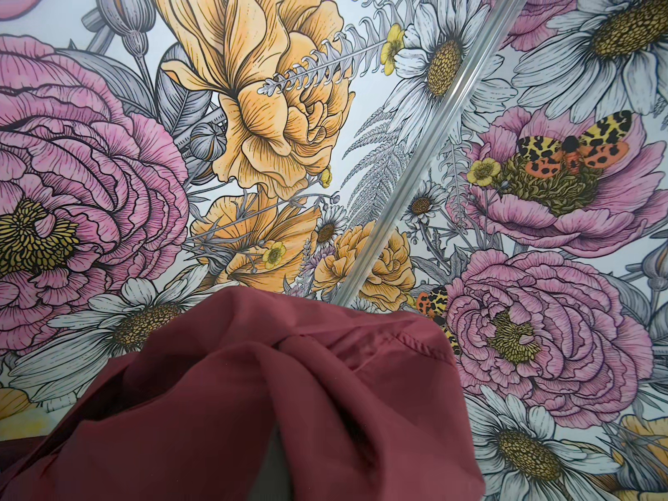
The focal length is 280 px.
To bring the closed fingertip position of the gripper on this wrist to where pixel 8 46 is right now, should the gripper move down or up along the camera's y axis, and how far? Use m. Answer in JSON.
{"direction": "up", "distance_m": 0.208}

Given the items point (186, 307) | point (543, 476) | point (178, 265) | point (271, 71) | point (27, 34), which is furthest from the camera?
point (543, 476)

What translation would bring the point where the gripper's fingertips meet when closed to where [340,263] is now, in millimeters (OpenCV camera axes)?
(23, -15, 705)

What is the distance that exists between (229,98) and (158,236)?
0.681ft

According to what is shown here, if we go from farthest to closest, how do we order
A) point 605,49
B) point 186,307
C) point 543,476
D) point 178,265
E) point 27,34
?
point 543,476 > point 605,49 > point 186,307 > point 178,265 > point 27,34

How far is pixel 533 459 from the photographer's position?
0.648 metres

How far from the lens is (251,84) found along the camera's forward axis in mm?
360

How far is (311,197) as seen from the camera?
56.3cm

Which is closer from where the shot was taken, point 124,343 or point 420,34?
point 124,343

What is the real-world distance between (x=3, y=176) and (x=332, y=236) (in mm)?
556

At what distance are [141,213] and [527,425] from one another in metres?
0.823

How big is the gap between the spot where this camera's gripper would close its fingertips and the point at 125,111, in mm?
343

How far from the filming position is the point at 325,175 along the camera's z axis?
0.554 metres

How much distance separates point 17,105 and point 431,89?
0.674m

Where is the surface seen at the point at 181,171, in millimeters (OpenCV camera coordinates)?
(-207, -100, 356)

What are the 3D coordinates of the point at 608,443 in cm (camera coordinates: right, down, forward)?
(48.9, 32.4, 57.9)

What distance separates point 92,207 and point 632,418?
0.898m

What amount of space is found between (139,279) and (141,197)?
0.424 feet

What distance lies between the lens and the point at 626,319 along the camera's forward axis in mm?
552

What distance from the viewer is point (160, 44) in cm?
27.0

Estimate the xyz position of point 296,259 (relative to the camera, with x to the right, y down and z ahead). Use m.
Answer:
(-0.091, 0.017, 0.644)

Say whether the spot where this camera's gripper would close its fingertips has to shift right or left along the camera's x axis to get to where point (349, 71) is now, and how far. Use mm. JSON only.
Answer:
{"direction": "right", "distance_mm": 35}

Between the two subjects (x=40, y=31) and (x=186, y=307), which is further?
(x=186, y=307)

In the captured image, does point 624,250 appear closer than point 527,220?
Yes

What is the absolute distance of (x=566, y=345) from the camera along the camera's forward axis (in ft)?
1.978

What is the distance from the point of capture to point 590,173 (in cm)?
56.2

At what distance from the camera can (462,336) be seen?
718 millimetres
